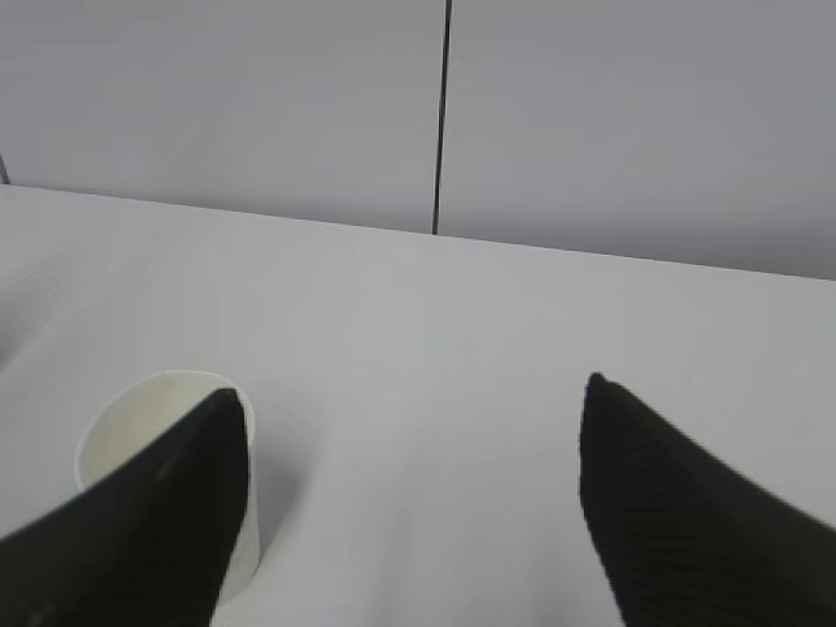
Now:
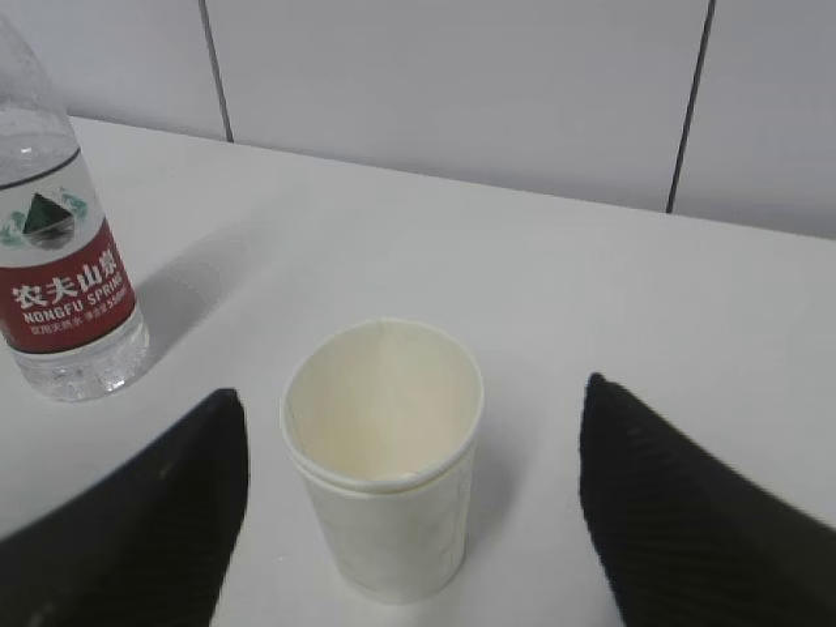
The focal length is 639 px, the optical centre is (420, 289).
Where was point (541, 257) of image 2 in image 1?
[327, 283]
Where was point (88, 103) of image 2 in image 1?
out of view
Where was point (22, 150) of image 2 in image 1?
out of view
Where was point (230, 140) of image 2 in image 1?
[7, 182]
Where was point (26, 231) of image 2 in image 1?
out of view
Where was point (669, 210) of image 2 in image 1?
[435, 231]
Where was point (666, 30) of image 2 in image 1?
[411, 85]
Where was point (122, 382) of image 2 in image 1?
out of view
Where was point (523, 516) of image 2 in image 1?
[310, 513]
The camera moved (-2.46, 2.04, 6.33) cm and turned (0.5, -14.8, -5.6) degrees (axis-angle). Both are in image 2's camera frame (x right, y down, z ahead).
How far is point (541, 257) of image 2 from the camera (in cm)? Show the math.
Match in image 1: (327, 283)
Lens distortion: small
Without the rotation = (327, 283) rotated by (-0.5, 14.8, 5.6) degrees = (494, 288)
Parallax in x = 494 - 541 = -47 px
Pixels from centre = 494 - 420 = 74 px
Depth = (focal length · move right - pixels from centre · move ahead) / parallax = (639 · (-2.46) - 74 · 6.33) / (-47) = (-1571.94 - 468.42) / (-47) = -2040.36 / (-47) = 43.4 cm
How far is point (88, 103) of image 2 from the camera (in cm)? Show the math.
Match in image 1: out of view, so can't triangulate
Depth by eye ≈ 69.7 cm
